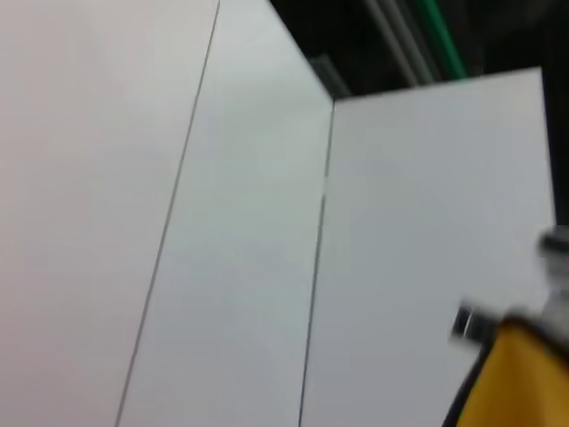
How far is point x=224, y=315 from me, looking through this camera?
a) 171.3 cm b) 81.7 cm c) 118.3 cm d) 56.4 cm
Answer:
b)
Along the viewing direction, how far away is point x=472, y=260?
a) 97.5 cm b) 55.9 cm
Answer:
a)
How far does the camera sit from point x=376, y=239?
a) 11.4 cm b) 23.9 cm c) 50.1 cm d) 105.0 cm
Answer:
d)
